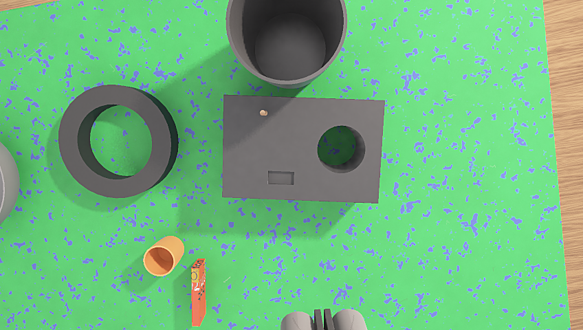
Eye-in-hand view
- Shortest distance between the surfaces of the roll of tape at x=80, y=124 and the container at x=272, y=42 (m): 0.103
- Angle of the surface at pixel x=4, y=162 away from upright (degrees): 3
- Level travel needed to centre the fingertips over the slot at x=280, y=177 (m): 0.024
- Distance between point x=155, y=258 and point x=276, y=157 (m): 0.182
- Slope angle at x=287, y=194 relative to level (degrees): 0
